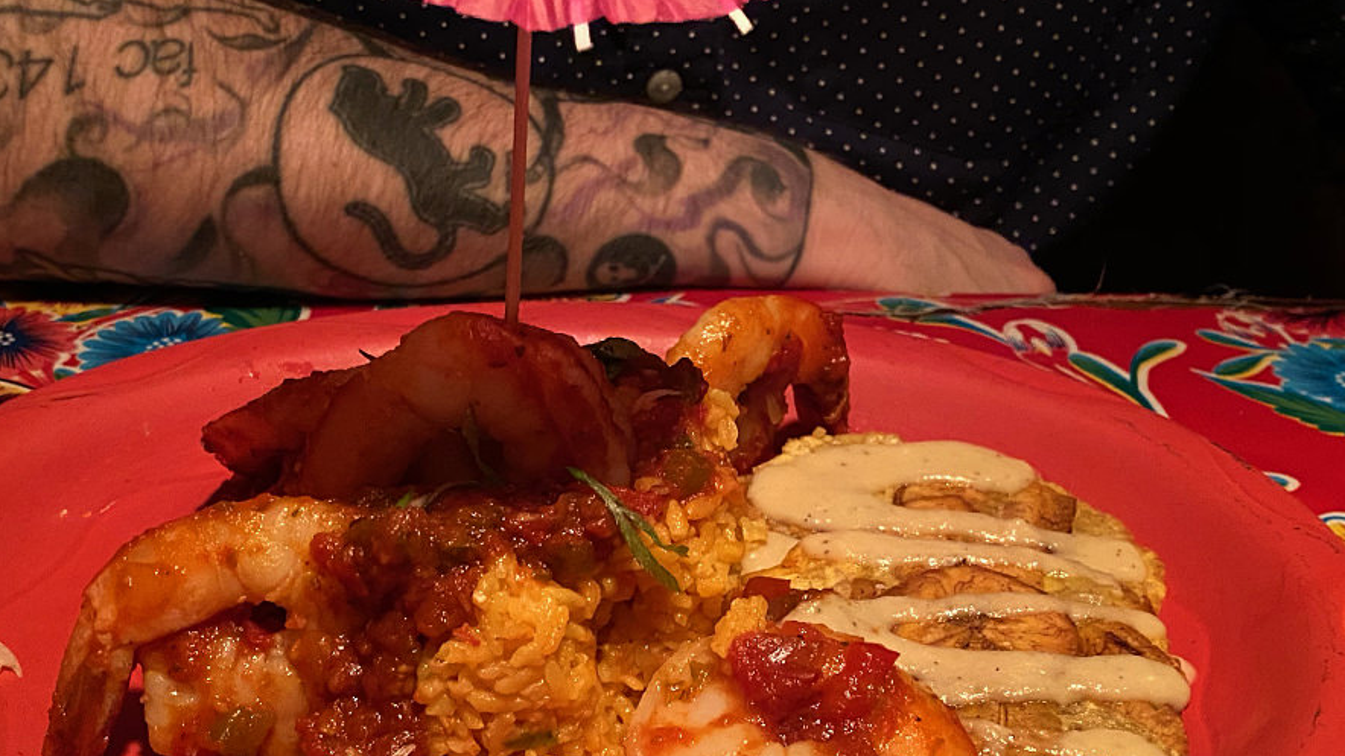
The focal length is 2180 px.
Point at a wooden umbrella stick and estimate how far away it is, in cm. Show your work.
Location: (516, 177)
Opposite edges: (511, 323), (524, 28)
Span in pixels = √((524 − 511)² + (323 − 28)²) = 295 px
Actual span ≈ 5.0 cm
Depth = focal length × actual span / span in pixels = 2180 × 5.0 / 295 = 36.9 cm
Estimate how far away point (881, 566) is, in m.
0.410
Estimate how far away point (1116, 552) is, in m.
0.414
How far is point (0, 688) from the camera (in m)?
0.367
